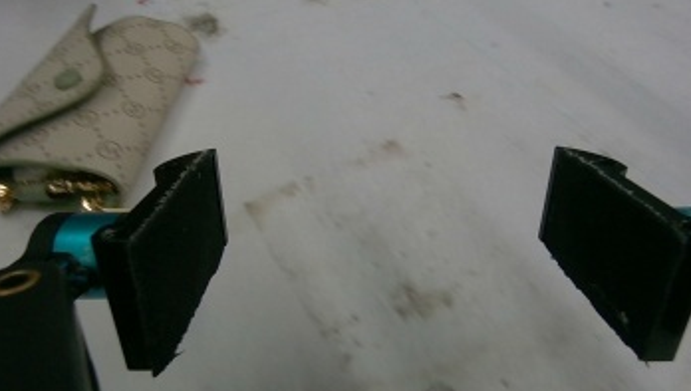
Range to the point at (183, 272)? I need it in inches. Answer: Roughly 3.4 in.
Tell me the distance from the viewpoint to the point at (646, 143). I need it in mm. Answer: Roughly 201 mm.
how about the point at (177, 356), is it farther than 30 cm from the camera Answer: No.
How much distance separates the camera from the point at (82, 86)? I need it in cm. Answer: Roughly 17.5 cm.
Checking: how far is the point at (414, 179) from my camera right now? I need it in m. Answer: Roughly 0.185 m.
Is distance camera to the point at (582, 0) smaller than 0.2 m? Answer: No.
